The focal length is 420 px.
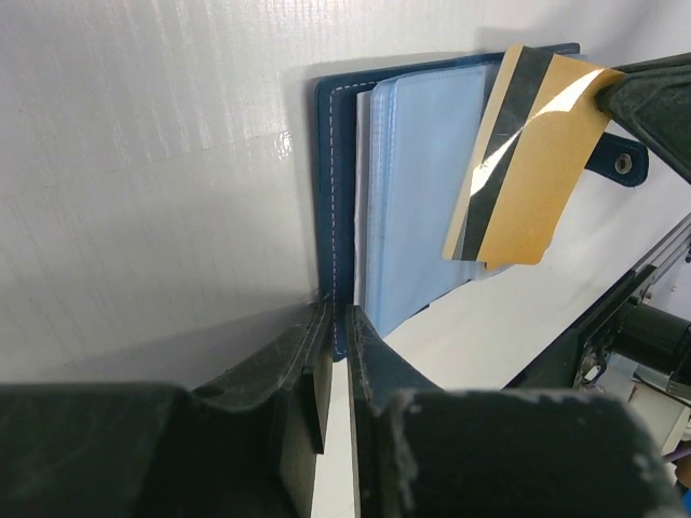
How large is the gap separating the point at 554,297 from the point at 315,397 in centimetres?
26.5

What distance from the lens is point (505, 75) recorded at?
0.15 meters

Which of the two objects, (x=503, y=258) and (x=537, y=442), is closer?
(x=537, y=442)

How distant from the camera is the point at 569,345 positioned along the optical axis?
38.3cm

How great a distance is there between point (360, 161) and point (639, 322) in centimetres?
44.0

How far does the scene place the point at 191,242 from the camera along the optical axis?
111 mm

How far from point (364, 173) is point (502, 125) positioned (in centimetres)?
6.4

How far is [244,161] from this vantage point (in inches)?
4.41

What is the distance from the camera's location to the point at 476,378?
0.896 ft

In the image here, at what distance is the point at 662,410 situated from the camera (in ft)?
2.52

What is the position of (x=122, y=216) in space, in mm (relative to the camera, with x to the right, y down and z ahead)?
(-53, -11, 97)

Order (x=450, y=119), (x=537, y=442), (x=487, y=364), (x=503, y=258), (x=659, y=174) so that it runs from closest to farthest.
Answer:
(x=537, y=442) < (x=450, y=119) < (x=503, y=258) < (x=487, y=364) < (x=659, y=174)

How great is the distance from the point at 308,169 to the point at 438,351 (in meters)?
0.14

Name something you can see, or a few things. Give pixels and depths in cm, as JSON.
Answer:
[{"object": "open card holder", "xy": [416, 206], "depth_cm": 15.1}, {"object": "tan card", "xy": [528, 162], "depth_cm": 16.9}]

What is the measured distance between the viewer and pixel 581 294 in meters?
0.36

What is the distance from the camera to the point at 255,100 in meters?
0.11

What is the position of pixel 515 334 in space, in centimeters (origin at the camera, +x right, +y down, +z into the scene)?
(11.4, 4.9, 29.0)

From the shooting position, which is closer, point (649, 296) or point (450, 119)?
point (450, 119)
